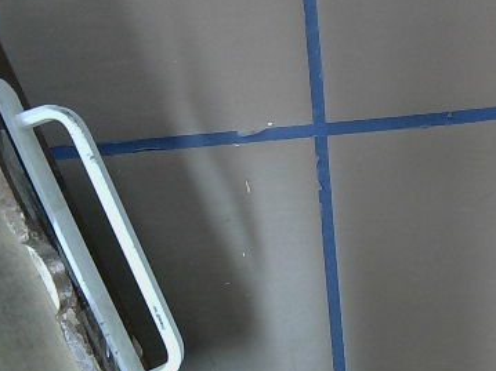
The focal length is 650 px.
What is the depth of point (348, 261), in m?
0.517
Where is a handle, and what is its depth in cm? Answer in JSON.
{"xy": [20, 120], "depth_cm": 34.0}
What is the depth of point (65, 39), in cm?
48.4
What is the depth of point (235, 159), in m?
0.502
